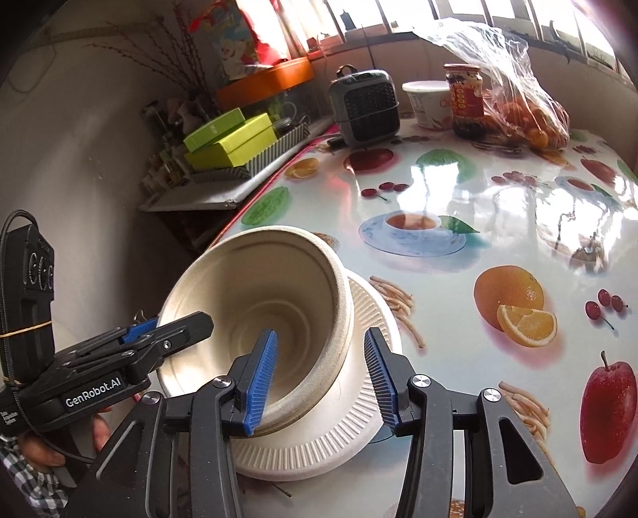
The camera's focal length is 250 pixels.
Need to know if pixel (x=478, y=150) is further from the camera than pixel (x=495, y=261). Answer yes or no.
Yes.
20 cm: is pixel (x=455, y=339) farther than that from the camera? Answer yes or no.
No.
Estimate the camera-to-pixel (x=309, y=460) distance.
Around 11.2 cm.
